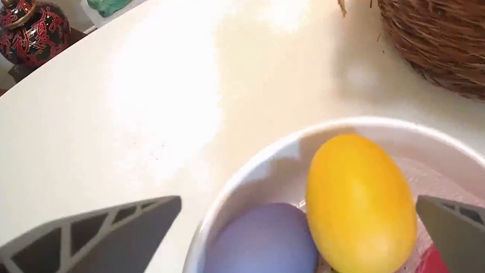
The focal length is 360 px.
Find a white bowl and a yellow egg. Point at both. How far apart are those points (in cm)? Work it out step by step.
White bowl: at (276, 174), depth ≈ 16.1 cm
Yellow egg: at (362, 215), depth ≈ 12.3 cm
Gap across the image ≈ 3.2 cm
Depth gap = 16.1 - 12.3 = 3.8 cm
Distance = sqrt(gap across the image^2 + depth gap^2) = sqrt(3.2^2 + 3.8^2) = 5.0 cm
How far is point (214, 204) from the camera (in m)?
0.146
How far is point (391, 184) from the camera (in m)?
0.129
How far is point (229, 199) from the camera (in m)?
0.147
